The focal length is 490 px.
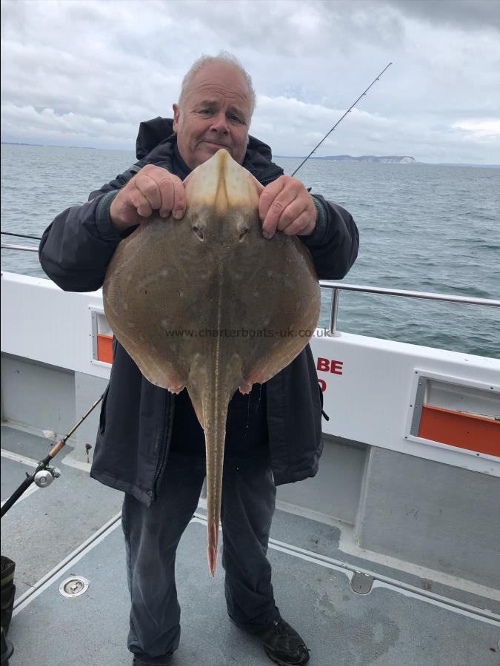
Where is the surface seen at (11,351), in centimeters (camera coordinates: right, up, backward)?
(-196, -15, -402)

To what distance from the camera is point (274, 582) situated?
109 inches

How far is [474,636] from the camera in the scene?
248 centimetres

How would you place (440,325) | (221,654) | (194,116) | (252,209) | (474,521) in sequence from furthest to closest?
(440,325) → (474,521) → (221,654) → (194,116) → (252,209)

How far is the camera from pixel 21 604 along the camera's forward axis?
252cm

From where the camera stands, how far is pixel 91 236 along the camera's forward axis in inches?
55.7

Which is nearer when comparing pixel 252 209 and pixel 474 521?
pixel 252 209

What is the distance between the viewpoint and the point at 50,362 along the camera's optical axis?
3.83 metres

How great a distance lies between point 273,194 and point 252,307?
296mm

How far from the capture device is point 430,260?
4.80m

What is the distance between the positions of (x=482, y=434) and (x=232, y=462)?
1464 mm

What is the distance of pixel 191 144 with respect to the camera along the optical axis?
1692mm

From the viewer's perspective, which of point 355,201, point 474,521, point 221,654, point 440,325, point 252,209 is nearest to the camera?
point 252,209

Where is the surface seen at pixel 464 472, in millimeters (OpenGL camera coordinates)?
(1184, -773, -2707)

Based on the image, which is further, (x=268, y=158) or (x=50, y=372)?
(x=50, y=372)

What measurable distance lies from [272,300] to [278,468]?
811mm

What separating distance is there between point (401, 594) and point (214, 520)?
6.41ft

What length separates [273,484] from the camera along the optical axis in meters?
2.12

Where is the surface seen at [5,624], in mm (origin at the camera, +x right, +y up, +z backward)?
(-1166, -1390, -2334)

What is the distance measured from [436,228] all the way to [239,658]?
4.35 meters

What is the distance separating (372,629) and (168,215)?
7.70 ft

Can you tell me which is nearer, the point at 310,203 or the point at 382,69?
the point at 310,203

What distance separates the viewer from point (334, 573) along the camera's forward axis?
286 cm
